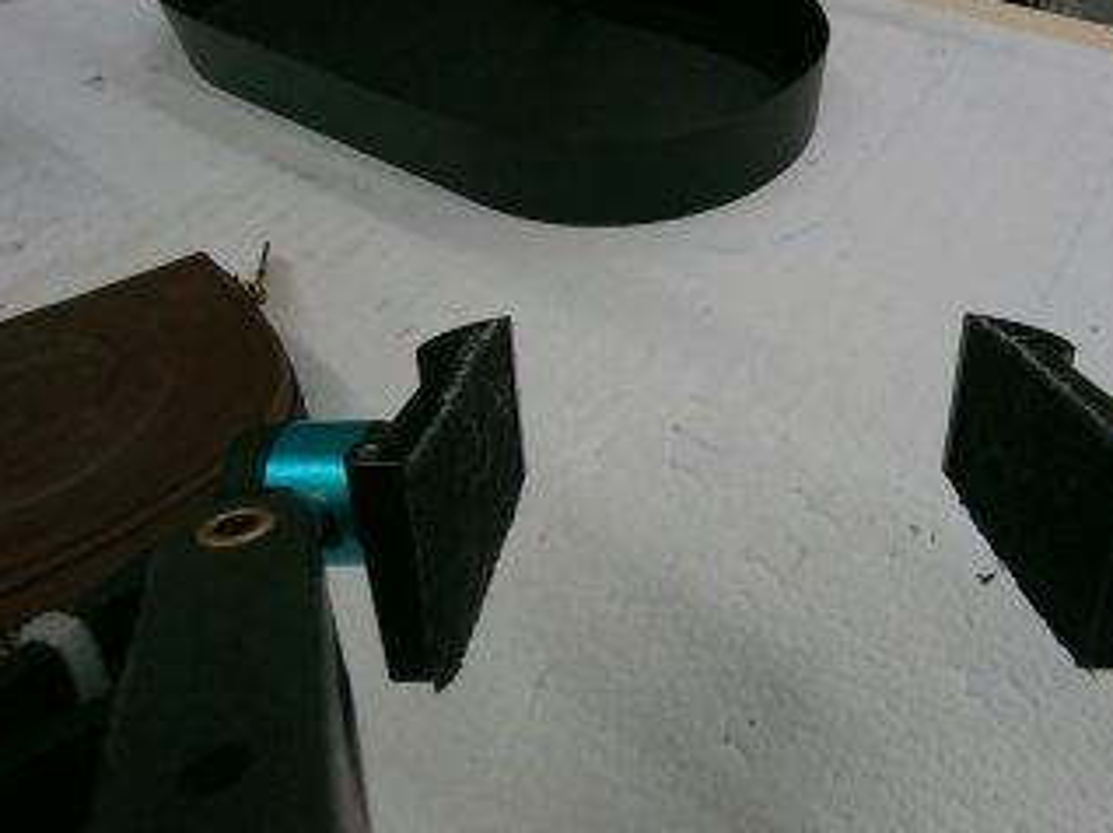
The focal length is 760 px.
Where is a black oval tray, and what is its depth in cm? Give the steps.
Location: (596, 106)
Edge pixels: (264, 108), (817, 108)
Size in pixels = 817 − 264 = 553 px
Physical size ≈ 20.8 cm
Depth = focal length × physical size ÷ size in pixels = 760 × 20.8 ÷ 553 = 28.6 cm
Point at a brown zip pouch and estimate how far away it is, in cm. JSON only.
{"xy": [99, 397], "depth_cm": 16.4}
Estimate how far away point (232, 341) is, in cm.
17.6
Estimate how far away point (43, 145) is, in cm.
28.0
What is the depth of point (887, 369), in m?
0.201
